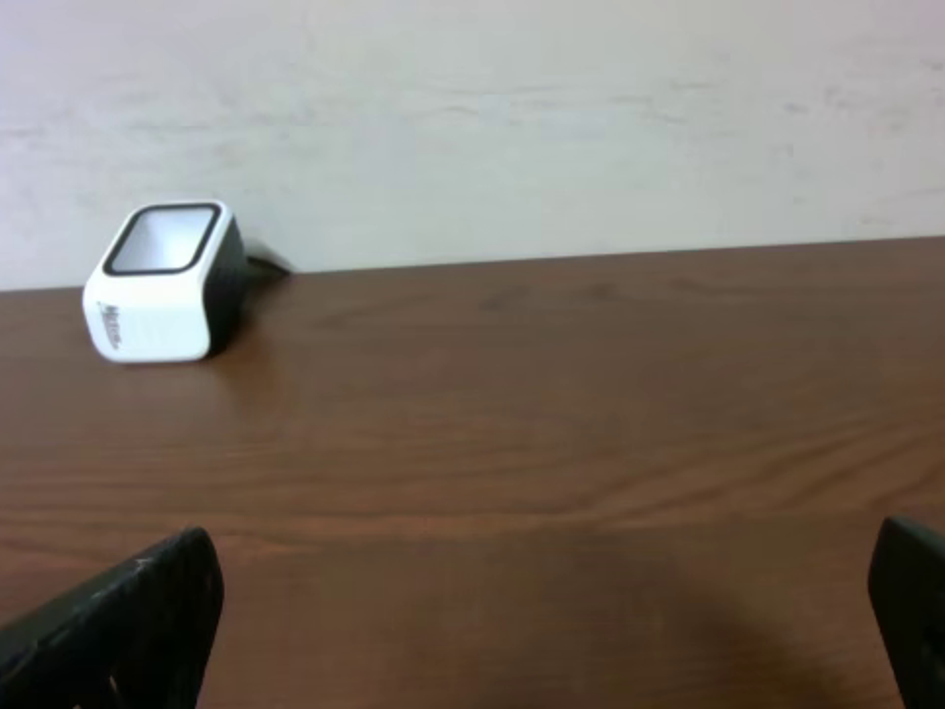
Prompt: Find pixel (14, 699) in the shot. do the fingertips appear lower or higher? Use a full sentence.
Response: The fingertips are higher in the shot.

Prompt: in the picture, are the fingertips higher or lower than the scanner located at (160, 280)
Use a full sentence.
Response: In the picture, the fingertips appear lower than the scanner located at (160, 280).

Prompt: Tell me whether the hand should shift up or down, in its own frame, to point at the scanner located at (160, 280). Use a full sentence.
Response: In the tool frame, pointing straight at the scanner located at (160, 280) requires the gripper to move down.

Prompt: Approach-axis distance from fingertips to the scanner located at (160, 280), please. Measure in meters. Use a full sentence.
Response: Moving straight along its axis, the tool tip reaches the level of the scanner located at (160, 280) after 0.352 m.

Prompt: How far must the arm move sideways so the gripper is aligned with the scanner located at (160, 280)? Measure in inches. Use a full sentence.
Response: The sideways correction needed to align the end effector with the scanner located at (160, 280) is 10.5 in left.

